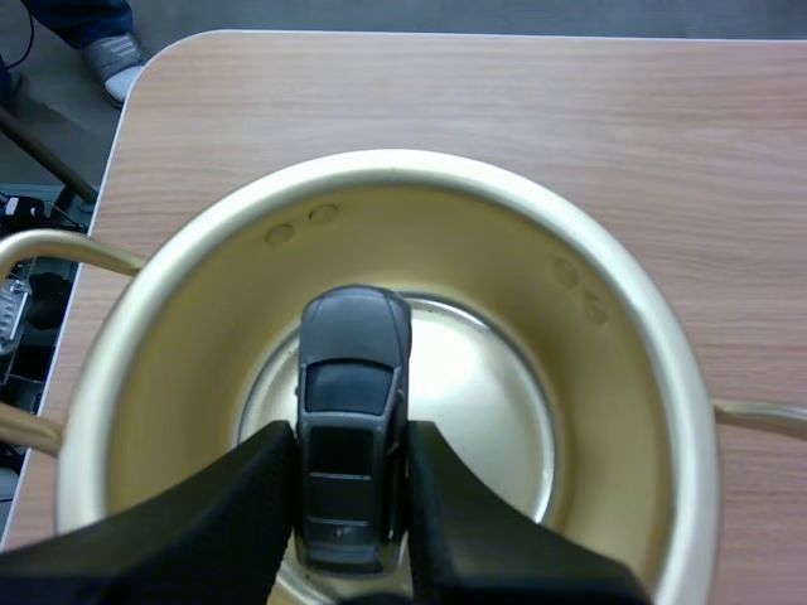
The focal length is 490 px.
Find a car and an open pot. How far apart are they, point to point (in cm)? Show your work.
Car: pixel (354, 364), depth: about 10.6 cm
Open pot: pixel (637, 391), depth: about 13.2 cm
Difference across the image: about 7.5 cm
Depth difference = 13.2 - 10.6 = 2.6 cm
Total distance = sqrt(difference across the image^2 + depth difference^2) = sqrt(7.5^2 + 2.6^2) = 7.9 cm
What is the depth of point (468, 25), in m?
1.209
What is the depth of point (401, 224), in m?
0.165
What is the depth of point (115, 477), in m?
0.126
